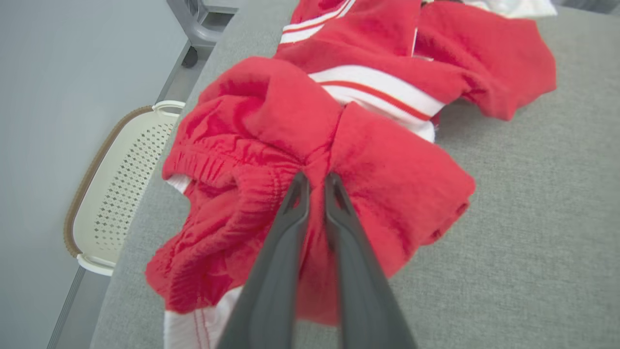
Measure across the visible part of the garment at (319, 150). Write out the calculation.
Actual span ≈ 13.6 cm
Edge pixels: (239, 63), (413, 253)
Apparent span = √((413 - 239)² + (253 - 63)²) = 258 px
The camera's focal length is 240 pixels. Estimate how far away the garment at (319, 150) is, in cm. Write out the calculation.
Distance from the camera = focal length · actual span / apparent span = 240 · 13.6 / 258 = 12.7 cm
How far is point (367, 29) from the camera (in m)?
0.158
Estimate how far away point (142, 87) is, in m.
0.524
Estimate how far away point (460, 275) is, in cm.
14.3
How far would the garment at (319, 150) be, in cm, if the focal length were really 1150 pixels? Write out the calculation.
Distance from the camera = focal length · actual span / apparent span = 1150 · 13.6 / 258 = 60.6 cm
